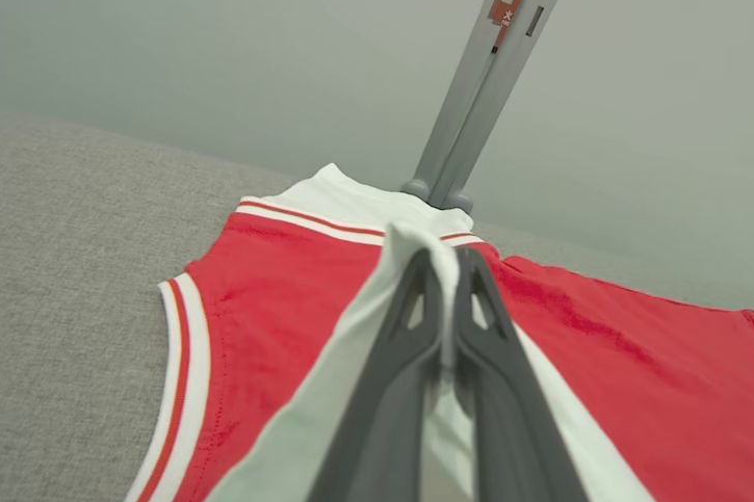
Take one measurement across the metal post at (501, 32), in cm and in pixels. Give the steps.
Real size ≈ 7.8 cm
Edges: (475, 21), (533, 47)
Apparent size = √((533 - 475)² + (47 - 21)²) = 64 px
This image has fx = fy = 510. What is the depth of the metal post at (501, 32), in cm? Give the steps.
Depth = focal length · real size / apparent size = 510 · 7.8 / 64 = 62.2 cm
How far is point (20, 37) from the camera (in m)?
0.533
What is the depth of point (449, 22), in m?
0.582
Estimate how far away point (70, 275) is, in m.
0.219
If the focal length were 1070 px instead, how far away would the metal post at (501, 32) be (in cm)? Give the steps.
Depth = focal length · real size / apparent size = 1070 · 7.8 / 64 = 130.4 cm
